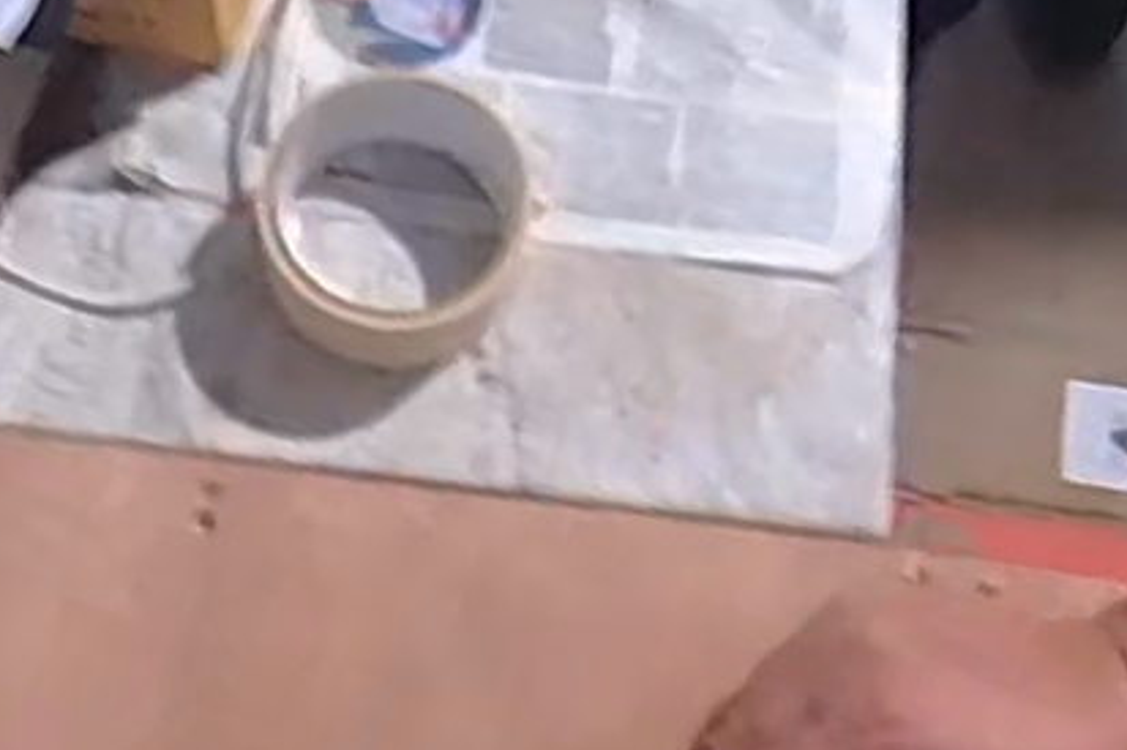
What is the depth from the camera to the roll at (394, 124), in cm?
59.7
